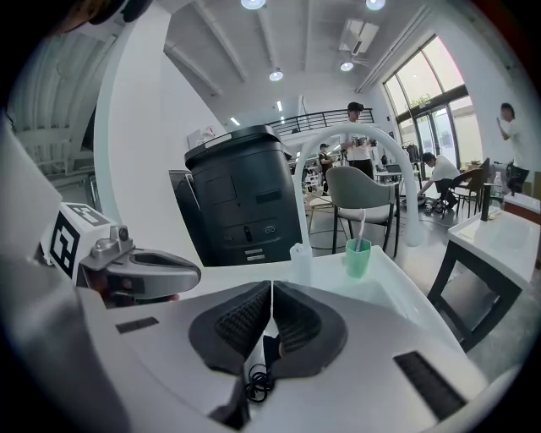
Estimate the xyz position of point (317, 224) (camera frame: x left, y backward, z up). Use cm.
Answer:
(-73.6, -201.7, -12.2)

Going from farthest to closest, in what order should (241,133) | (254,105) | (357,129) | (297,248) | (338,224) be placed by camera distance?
(254,105), (338,224), (241,133), (297,248), (357,129)

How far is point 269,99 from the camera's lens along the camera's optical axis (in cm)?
431.0

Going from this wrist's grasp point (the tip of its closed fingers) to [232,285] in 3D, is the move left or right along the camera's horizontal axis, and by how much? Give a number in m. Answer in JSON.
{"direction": "left", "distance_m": 0.128}

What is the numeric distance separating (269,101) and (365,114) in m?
4.33

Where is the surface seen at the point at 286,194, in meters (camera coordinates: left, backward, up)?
(-0.070, -0.604, 0.107)

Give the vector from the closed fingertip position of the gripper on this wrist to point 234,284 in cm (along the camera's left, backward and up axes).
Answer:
(11.9, -28.1, -17.2)

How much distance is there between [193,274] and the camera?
0.13m

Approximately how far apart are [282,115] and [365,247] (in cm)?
661.4

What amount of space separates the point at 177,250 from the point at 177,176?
0.63 meters

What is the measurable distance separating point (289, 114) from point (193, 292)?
6.76 meters

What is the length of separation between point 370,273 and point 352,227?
3.627ft

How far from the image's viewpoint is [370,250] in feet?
0.84

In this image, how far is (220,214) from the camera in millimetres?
625

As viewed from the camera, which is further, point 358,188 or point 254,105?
point 254,105

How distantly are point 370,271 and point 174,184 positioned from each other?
1.10 metres

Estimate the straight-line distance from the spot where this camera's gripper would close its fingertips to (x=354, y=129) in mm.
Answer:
211

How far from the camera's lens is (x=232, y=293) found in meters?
0.08

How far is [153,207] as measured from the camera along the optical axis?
1.141 feet

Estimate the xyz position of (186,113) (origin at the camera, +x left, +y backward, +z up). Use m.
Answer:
(1.502, -1.607, 1.807)

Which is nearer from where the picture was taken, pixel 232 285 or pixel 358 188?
pixel 232 285

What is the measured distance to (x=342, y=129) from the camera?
0.15 m

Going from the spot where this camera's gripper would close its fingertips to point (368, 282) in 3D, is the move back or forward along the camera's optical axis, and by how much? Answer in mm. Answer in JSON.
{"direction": "forward", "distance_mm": 162}

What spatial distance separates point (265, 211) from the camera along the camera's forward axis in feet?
1.99

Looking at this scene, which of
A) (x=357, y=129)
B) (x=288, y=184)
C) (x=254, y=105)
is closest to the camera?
(x=357, y=129)

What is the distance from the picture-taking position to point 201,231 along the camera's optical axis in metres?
0.89

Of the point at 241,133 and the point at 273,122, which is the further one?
the point at 273,122
